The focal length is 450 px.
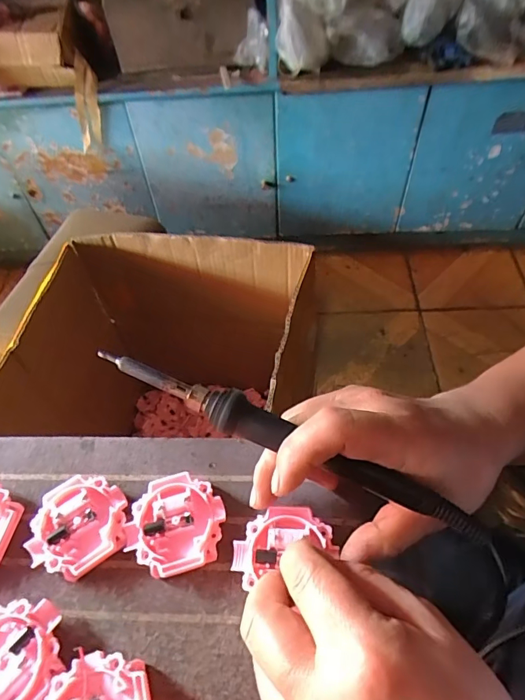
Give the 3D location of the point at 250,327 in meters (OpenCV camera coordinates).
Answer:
(-0.021, -0.041, 0.806)

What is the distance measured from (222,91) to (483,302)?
849 mm

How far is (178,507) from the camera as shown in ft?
0.83

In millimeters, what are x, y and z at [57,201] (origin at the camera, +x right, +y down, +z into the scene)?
(-544, -394, 1183)

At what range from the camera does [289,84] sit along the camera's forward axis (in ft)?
3.23

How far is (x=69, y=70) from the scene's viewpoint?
0.93 metres

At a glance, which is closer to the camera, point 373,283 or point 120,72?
point 120,72

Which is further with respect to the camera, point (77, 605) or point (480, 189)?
point (480, 189)

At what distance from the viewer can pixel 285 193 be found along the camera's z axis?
116.5 centimetres

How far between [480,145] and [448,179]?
10.3cm

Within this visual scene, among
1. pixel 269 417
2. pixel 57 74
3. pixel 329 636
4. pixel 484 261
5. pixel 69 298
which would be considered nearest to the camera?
pixel 329 636

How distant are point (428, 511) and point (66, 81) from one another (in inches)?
43.22

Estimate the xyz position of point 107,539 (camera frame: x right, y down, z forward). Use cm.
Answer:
(-8.6, 10.6, 24.8)

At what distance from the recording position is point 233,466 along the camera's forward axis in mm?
280

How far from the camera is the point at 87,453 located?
29.2 cm

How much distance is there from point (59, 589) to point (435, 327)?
1.11 m

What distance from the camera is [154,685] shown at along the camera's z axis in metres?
0.22

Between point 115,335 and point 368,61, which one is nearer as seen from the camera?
point 115,335

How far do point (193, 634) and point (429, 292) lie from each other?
1172 mm

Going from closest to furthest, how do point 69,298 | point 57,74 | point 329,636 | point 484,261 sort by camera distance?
point 329,636 < point 69,298 < point 57,74 < point 484,261

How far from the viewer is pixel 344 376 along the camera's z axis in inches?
43.52

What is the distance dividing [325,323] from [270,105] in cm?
53.5

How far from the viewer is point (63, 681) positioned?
210 mm
